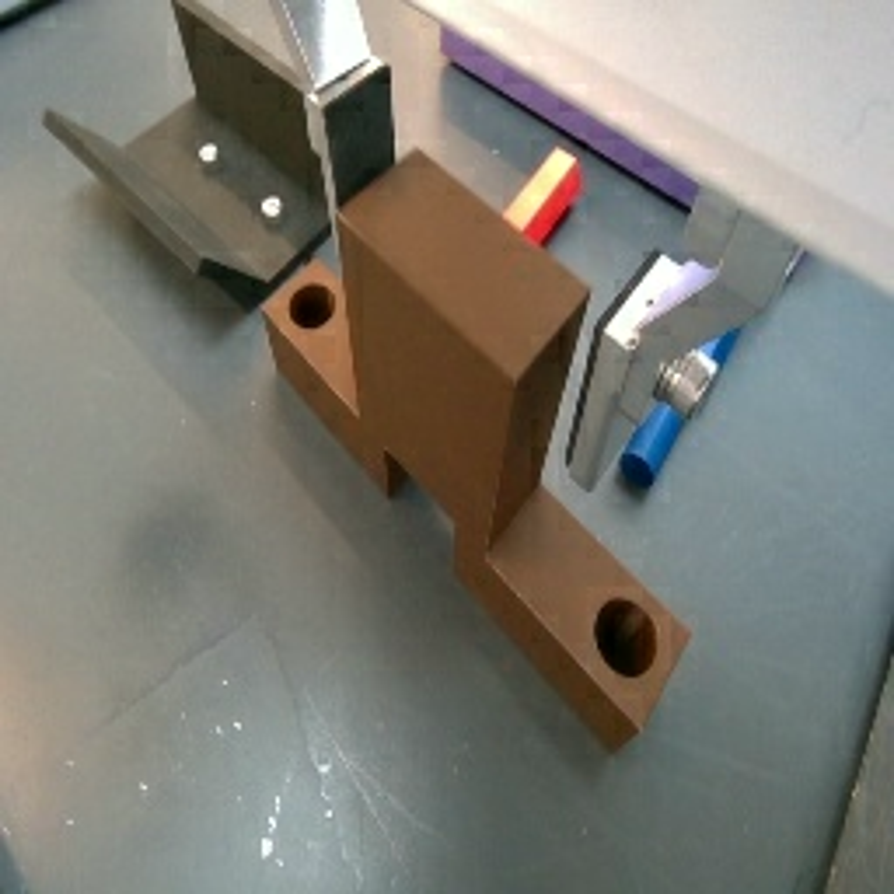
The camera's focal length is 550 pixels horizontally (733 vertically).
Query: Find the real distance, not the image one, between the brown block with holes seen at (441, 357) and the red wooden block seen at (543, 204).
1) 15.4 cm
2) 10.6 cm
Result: 1) 15.4 cm
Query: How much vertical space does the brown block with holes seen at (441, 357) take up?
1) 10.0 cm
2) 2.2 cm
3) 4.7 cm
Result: 1) 10.0 cm
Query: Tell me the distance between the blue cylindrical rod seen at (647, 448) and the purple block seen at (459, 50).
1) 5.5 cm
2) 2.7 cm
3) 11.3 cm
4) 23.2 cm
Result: 4) 23.2 cm
